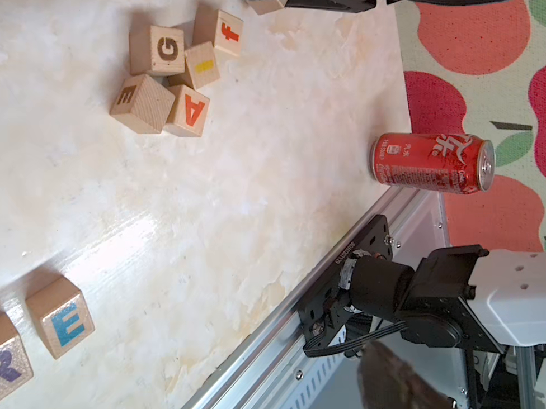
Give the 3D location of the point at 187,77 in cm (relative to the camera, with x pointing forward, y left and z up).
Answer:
(26.6, 6.2, 8.8)

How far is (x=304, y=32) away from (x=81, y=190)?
0.295 metres

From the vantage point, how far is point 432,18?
0.617 metres

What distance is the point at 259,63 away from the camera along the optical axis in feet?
1.193

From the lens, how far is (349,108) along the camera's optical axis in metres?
0.502

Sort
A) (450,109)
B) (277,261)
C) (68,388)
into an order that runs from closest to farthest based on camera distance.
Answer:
(68,388), (277,261), (450,109)

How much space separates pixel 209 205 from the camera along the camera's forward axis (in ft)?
1.097

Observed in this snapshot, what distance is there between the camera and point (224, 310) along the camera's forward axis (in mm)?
366

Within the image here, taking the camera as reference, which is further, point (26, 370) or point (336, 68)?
point (336, 68)

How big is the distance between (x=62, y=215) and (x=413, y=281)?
1.201ft

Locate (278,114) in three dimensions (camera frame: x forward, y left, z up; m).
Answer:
(0.395, -0.003, 0.087)

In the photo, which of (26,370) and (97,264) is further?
(97,264)

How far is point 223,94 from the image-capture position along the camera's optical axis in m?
0.332

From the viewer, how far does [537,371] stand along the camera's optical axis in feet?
4.126

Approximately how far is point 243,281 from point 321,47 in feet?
0.847

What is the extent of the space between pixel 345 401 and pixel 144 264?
37.4cm

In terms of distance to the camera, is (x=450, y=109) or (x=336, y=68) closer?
(x=336, y=68)

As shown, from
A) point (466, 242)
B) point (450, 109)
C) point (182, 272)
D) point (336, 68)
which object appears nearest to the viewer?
point (182, 272)

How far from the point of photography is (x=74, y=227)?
0.776ft

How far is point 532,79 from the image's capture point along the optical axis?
1.981 ft

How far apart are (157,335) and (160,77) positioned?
0.194 meters

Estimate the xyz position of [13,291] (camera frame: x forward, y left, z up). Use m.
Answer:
(0.210, 0.161, -0.054)

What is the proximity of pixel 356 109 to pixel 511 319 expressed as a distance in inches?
9.68
